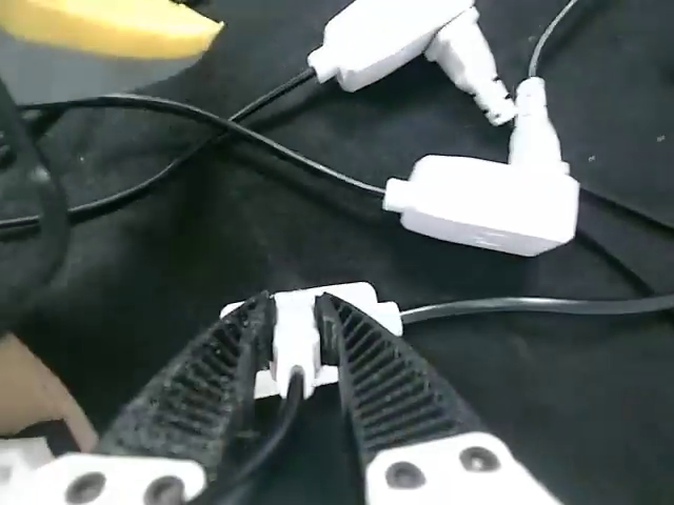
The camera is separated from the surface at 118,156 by 17.6 cm.
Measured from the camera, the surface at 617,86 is 17.7 cm away.
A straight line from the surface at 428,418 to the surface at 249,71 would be 14.3 cm long.
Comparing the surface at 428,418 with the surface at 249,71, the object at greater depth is the surface at 249,71.
